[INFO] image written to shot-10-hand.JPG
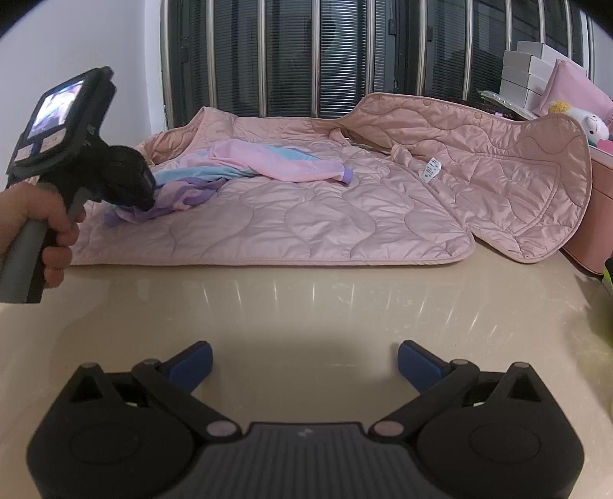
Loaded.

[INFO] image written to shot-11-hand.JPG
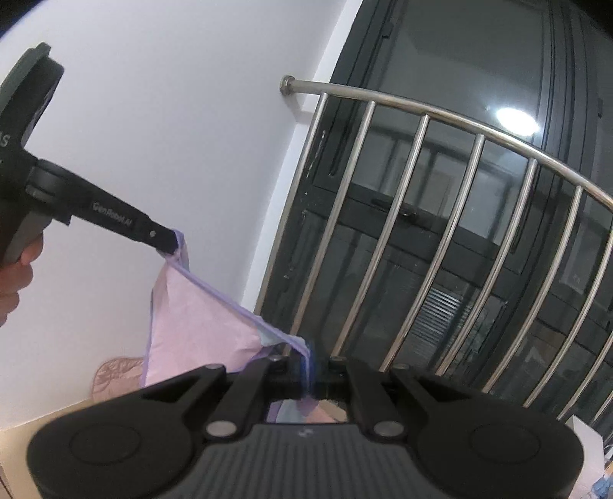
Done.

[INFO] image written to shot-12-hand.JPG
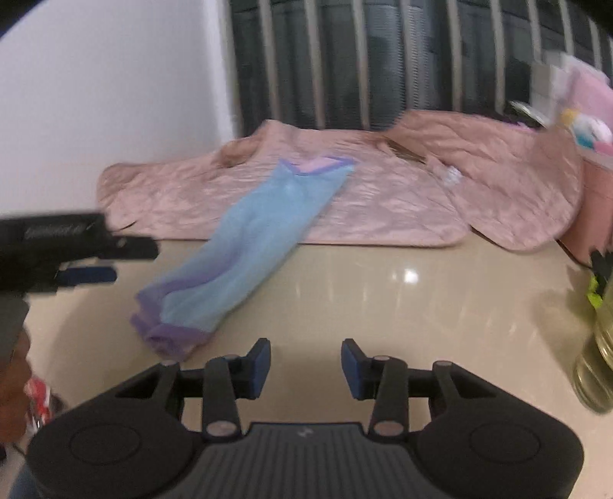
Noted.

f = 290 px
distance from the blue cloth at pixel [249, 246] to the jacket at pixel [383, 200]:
20.4 centimeters
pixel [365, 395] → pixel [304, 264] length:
20.0 centimeters
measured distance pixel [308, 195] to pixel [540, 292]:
31.0 centimeters
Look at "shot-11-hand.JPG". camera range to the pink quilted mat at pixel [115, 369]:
59.0 centimeters
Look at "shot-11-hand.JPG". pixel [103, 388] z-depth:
55.0 centimeters
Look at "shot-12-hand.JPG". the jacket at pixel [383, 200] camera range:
38.4 centimeters
